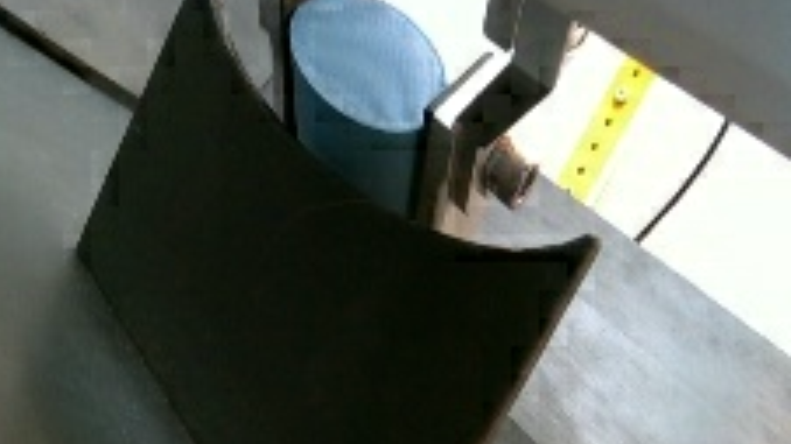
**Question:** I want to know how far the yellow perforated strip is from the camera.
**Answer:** 482 millimeters

